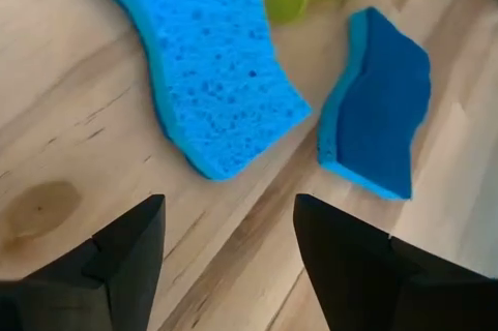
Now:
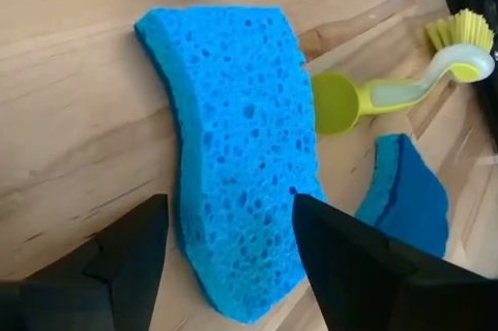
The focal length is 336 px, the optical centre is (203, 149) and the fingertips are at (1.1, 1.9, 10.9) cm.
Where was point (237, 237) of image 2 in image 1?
[205, 115]
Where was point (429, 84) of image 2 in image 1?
out of view
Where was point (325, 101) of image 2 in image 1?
out of view
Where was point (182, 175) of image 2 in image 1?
[153, 78]
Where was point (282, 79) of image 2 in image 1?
out of view
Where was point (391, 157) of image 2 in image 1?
[362, 31]
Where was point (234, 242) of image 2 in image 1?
[203, 119]
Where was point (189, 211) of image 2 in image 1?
[162, 102]
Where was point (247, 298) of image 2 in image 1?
[222, 159]
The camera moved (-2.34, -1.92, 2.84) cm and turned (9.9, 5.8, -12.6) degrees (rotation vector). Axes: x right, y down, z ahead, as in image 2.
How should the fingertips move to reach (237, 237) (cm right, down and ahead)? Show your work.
Same point in image 1: (205, 115)
Lens distortion: small
Corrected for the turn = (205, 115) rotated by (-9.9, -5.8, 12.6) degrees = (172, 170)
Parallax in y = 170 - 237 = -67 px
Pixels from centre = 170 - 149 = 21 px
Depth = (focal length * move down - pixels from centre * move ahead) / parallax = (336 * (-1.92) - 21 * 2.84) / (-67) = (-645.12 - 59.64) / (-67) = -704.76 / (-67) = 10.5 cm
Right of the camera = (x - centre x) * depth / focal length = (237 - 203) * 10.5 / 336 = 1.1 cm
Down from the camera = (y - centre y) * depth / focal length = (237 - 149) * 10.5 / 336 = 2.8 cm
Offset = (right, down, depth) - fingertips = (1.1, 2.8, 10.5) - (1.1, 1.9, 10.9) = (0.0, 0.9, -0.4) cm
Is that point where the fingertips would close? yes
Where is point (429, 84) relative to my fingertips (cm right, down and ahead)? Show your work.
Same point in image 1: out of view, so can't triangulate
Estimated depth ≈ 21.6 cm
Right of the camera ≈ 14.7 cm
Down from the camera ≈ -4.2 cm
Offset = (right, down, depth) - fingertips = (14.7, -4.2, 21.6) - (1.1, 1.9, 10.9) = (13.6, -6.1, 10.7) cm
Is that point where the fingertips would close? no
